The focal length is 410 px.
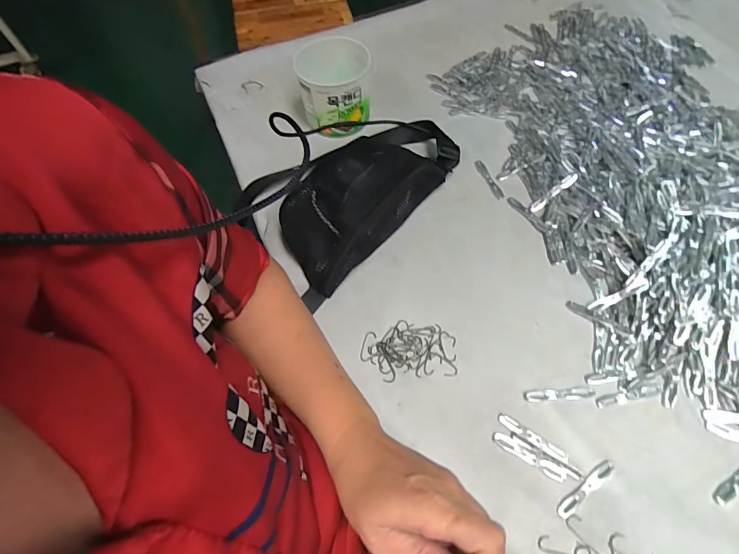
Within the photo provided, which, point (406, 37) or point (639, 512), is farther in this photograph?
point (406, 37)

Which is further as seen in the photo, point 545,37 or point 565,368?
point 545,37

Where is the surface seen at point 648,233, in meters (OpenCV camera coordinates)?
(0.317, -0.049, 0.469)

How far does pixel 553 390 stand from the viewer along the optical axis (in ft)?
1.36

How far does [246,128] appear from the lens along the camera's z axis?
607 millimetres

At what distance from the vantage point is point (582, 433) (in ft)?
1.30

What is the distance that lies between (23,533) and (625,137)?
682mm

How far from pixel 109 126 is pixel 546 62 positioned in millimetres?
654

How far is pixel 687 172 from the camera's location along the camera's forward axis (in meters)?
0.51

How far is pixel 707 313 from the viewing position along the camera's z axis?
415mm

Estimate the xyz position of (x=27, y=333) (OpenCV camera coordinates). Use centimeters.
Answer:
(-13.2, 2.2, 16.0)

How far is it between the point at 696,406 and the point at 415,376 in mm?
276

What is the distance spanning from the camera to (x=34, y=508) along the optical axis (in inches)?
7.04

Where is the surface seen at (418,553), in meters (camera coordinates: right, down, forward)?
(0.029, 0.163, 0.244)

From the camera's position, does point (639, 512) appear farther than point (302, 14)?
No

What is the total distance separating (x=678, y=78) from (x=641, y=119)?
6.11 inches

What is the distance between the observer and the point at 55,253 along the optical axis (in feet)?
0.58

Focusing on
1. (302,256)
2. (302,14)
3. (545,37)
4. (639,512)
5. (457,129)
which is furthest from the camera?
(302,14)

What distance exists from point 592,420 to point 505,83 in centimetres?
49.1

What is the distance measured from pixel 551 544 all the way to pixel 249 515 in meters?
0.26

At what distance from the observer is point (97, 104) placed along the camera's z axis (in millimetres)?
204

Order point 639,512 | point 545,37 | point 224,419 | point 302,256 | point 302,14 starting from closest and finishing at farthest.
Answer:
point 224,419 < point 639,512 < point 302,256 < point 545,37 < point 302,14

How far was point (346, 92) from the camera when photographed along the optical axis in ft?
1.74
